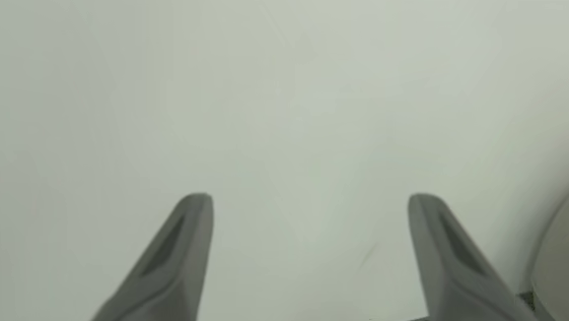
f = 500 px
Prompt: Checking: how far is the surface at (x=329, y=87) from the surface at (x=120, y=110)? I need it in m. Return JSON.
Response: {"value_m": 0.196}

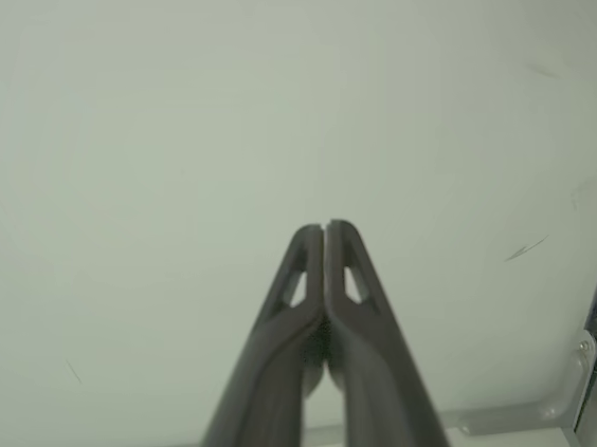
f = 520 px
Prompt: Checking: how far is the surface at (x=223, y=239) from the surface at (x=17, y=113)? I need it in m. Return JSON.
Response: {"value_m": 0.268}

